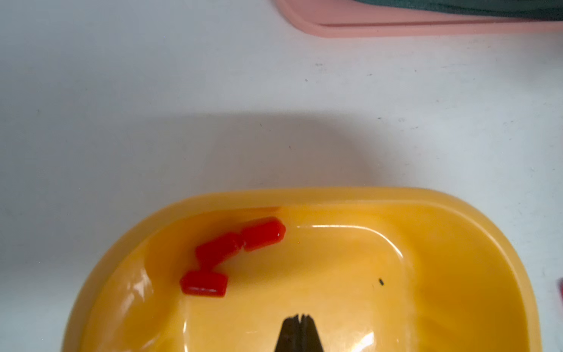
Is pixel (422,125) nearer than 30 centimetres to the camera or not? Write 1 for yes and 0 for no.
1
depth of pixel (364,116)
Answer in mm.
Somewhere near 155 millimetres.
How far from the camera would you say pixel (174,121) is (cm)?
About 15.2 centimetres from the camera.
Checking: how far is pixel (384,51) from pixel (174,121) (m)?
My estimate is 0.135 metres.
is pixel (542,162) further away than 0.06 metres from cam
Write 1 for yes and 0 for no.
1
